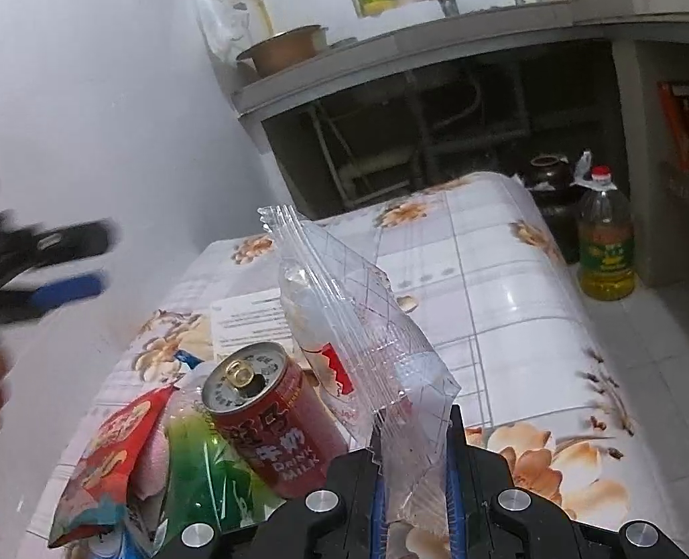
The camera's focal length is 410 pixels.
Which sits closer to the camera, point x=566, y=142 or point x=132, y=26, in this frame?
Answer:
It's point x=132, y=26.
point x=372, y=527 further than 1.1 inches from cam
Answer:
Yes.
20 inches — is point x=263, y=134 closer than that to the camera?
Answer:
No.
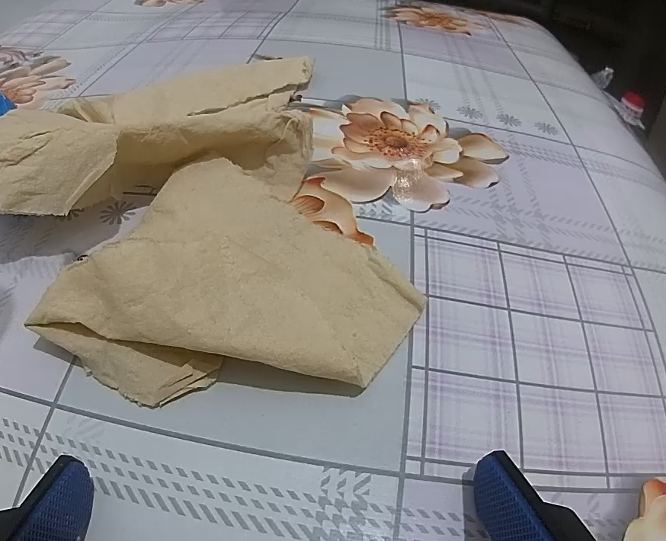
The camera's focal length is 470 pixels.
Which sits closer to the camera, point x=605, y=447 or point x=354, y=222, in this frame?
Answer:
It's point x=605, y=447.
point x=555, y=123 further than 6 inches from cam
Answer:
Yes.
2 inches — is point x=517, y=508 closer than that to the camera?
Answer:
No.
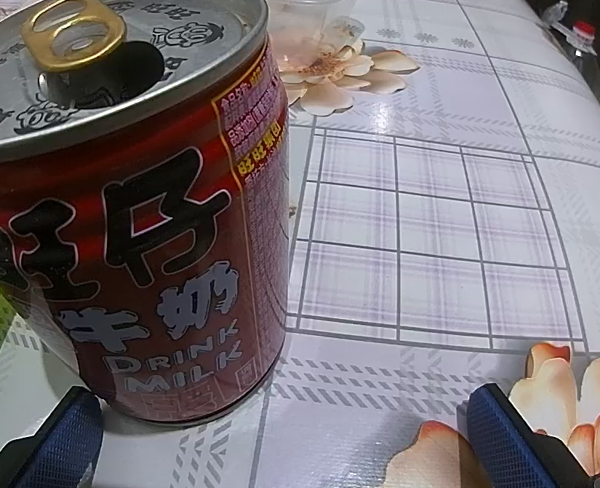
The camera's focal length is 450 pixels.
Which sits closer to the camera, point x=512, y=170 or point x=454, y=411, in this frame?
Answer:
It's point x=454, y=411.
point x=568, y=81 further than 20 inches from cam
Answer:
No.
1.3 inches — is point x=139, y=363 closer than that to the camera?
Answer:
No.
